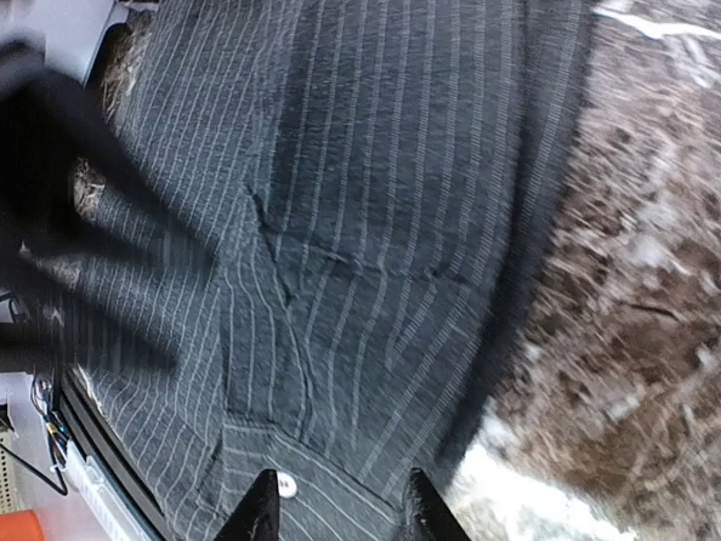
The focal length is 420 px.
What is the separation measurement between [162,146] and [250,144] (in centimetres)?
9.8

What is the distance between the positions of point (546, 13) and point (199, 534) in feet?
1.026

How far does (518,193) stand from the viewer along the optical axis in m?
0.127

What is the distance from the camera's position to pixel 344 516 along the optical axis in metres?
0.150

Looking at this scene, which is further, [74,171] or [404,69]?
[404,69]

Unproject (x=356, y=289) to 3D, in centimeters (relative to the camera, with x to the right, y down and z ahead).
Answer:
(-0.2, 0.7, 16.4)

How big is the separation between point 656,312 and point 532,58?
0.095m

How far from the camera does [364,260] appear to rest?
0.164 m

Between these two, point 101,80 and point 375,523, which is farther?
point 101,80

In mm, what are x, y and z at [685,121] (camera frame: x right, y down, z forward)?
(111, -50, 105)

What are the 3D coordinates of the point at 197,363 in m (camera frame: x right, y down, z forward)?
(-0.092, 0.052, 0.218)

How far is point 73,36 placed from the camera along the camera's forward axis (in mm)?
299

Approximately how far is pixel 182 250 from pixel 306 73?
112mm

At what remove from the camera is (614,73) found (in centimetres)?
11.9

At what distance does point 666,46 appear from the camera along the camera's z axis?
0.107m

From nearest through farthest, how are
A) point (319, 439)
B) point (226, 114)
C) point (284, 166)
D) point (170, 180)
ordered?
point (319, 439) → point (284, 166) → point (226, 114) → point (170, 180)

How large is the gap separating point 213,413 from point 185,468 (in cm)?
5.2

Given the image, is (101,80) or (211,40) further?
(101,80)

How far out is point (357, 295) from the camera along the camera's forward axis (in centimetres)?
16.3

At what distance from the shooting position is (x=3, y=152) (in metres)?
0.079

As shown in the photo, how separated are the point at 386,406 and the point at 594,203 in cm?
10.3

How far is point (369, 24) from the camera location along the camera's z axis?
171 mm

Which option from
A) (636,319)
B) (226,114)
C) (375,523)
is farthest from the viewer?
(226,114)
